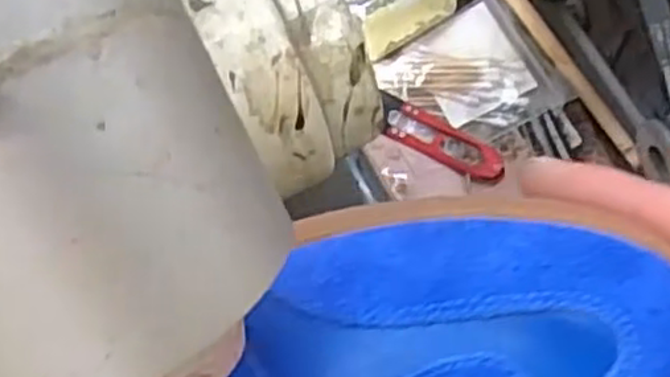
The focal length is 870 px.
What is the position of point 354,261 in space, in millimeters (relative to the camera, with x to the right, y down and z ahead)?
(4, 15, 180)

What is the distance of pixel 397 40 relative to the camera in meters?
0.503

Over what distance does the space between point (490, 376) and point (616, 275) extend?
0.109ft

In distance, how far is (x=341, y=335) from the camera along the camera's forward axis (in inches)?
6.76

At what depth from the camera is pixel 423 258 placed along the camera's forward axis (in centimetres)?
17.7

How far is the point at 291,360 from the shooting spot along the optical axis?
17.1 centimetres

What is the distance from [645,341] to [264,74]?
170mm

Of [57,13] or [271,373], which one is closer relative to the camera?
[57,13]

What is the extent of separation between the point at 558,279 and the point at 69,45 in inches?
4.30

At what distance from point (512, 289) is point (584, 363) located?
0.068 feet

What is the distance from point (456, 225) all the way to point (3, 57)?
4.19 inches

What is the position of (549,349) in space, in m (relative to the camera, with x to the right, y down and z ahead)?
(0.043, 0.032, 0.171)

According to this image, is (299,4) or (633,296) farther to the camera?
(299,4)

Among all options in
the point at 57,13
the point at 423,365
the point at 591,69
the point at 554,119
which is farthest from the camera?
the point at 554,119

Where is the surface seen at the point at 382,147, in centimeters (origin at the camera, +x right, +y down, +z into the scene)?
(2.8, -2.3, 49.8)

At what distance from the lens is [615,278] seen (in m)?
0.174

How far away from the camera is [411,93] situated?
0.504 metres

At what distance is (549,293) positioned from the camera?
17.3cm

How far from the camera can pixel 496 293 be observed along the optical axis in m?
0.173

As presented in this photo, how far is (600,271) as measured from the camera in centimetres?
17.5

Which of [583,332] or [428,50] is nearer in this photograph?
[583,332]

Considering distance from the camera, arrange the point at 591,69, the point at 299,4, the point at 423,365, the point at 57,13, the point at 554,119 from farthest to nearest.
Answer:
the point at 554,119 → the point at 591,69 → the point at 299,4 → the point at 423,365 → the point at 57,13

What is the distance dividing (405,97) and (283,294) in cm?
34.0
